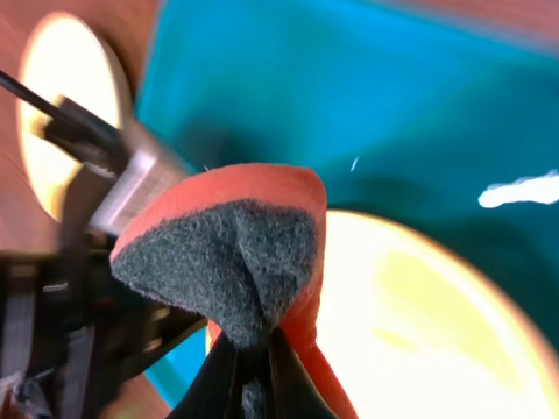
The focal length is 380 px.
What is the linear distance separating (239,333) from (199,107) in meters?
0.204

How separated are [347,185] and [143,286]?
0.129 m

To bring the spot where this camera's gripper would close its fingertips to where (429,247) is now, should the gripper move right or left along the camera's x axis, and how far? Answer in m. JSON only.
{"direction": "right", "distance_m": 0.075}

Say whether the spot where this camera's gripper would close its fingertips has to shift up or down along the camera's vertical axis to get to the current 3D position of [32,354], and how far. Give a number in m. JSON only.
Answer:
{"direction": "down", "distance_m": 0.027}

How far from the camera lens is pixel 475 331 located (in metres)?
0.165

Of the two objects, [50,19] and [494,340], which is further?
[50,19]

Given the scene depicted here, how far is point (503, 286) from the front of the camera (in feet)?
0.530

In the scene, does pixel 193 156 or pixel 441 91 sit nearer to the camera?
pixel 441 91

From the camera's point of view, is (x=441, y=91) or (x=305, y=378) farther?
(x=441, y=91)

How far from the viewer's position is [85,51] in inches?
12.36

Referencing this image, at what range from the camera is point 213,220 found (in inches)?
3.43

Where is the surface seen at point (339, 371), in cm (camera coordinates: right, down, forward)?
(3.3, 9.0, 21.2)

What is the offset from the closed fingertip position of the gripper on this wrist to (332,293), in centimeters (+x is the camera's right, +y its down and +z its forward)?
(3.6, 1.2, 11.5)

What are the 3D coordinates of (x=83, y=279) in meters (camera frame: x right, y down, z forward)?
(-0.087, 0.031, 0.161)

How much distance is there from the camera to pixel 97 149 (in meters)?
0.160

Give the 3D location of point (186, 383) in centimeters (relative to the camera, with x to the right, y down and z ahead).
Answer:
(-7.4, 14.0, 29.8)

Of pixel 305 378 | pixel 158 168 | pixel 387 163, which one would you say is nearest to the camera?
pixel 305 378

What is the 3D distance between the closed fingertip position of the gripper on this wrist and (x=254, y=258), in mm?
24

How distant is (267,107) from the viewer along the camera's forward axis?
222 millimetres

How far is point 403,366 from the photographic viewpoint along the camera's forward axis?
0.190 m

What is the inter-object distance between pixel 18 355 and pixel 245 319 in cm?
12.6

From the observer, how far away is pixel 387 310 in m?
0.192

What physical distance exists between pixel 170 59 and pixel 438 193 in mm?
197

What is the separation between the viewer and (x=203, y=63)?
24.8 centimetres

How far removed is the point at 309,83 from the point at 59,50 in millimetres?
273

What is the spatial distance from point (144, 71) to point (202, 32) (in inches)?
2.92

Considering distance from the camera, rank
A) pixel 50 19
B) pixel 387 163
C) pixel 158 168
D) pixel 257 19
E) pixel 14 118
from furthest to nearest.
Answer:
pixel 14 118
pixel 50 19
pixel 257 19
pixel 387 163
pixel 158 168
